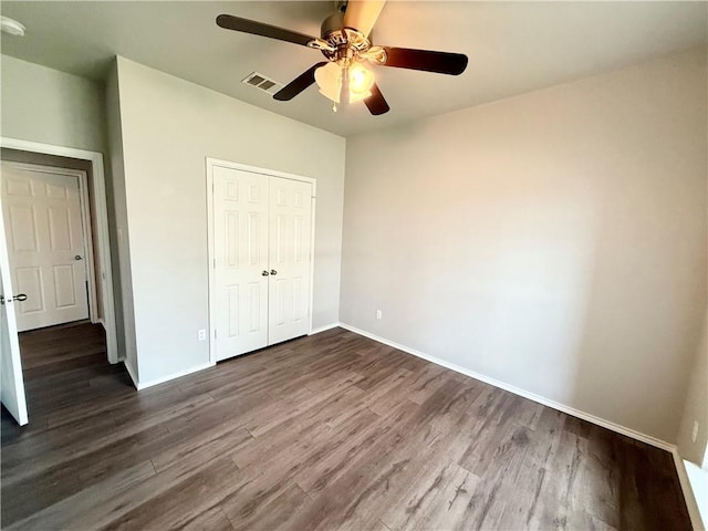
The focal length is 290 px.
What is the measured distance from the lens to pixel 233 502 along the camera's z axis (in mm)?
1532

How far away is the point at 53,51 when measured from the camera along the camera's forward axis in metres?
2.06

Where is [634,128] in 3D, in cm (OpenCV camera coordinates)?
(198, -97, 202)

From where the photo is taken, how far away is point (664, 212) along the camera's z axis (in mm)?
1955

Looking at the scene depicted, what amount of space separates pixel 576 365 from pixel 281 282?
300 centimetres

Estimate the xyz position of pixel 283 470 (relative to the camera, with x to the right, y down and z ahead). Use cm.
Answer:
(-43, 125, 175)

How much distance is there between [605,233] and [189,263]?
11.4 ft

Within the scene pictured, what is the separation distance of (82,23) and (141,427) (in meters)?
2.69

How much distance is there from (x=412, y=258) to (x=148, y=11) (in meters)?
2.88

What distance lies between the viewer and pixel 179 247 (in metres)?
2.58

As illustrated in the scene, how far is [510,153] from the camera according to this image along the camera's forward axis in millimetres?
2568

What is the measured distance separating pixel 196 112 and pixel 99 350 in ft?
9.17

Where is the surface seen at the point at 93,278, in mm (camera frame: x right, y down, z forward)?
(-3655, 178, 4008)

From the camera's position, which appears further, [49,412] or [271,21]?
[49,412]

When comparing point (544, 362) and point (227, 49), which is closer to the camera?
point (227, 49)

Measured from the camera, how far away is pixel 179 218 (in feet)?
8.36

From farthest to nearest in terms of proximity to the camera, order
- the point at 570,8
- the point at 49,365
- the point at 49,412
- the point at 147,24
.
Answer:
the point at 49,365, the point at 49,412, the point at 147,24, the point at 570,8

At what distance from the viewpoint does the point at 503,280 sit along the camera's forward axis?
269cm

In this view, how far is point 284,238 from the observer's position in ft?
11.2

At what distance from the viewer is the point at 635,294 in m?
2.07

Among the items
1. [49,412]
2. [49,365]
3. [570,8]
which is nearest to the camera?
[570,8]

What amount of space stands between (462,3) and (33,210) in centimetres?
500

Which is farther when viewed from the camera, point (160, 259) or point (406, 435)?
point (160, 259)
